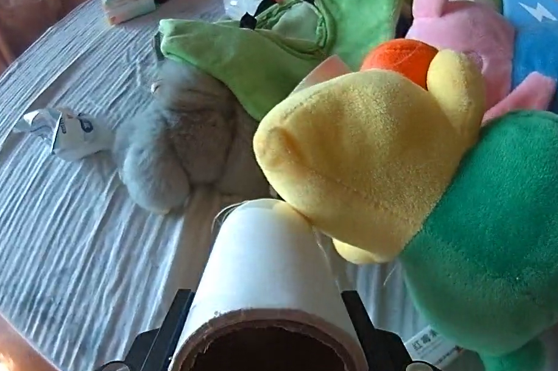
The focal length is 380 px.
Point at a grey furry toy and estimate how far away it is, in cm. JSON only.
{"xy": [192, 133], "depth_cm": 23.7}
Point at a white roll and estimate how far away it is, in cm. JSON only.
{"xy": [257, 303], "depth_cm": 7.4}
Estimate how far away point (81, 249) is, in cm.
26.1
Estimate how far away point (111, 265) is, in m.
0.252
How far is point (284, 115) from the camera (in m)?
0.137
